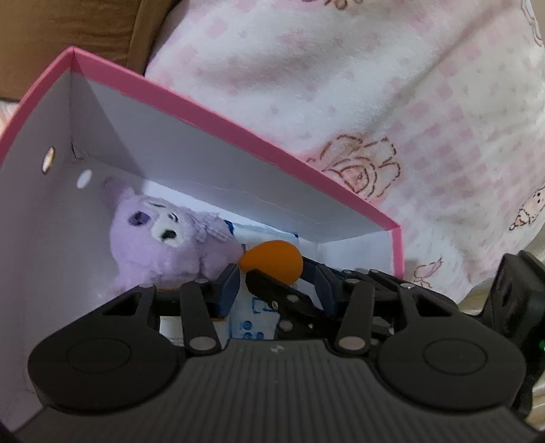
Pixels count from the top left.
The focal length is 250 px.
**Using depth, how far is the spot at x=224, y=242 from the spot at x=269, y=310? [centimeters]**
7.5 centimeters

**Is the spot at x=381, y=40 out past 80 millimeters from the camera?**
yes

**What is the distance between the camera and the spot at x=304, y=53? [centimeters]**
13.9 centimeters

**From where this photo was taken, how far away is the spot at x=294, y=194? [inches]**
7.2 inches

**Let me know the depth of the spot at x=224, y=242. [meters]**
0.175 meters

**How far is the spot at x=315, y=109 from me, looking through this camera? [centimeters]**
16.6 centimeters

